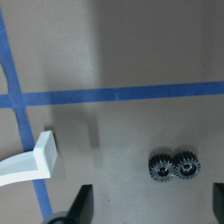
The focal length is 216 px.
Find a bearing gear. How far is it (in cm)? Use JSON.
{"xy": [187, 165], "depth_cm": 17.9}
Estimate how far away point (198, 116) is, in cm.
17.0
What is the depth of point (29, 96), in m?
0.15
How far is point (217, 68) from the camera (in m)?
0.16
